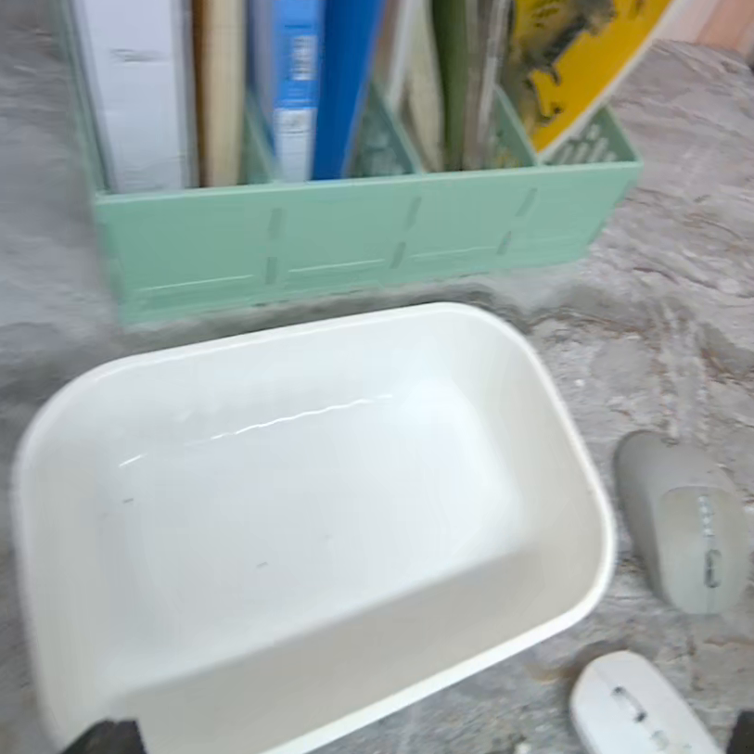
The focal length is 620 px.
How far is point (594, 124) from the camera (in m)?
0.43
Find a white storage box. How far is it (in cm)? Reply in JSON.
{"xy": [313, 517], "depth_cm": 32.6}
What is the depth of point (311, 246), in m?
0.34
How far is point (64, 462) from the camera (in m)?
0.26
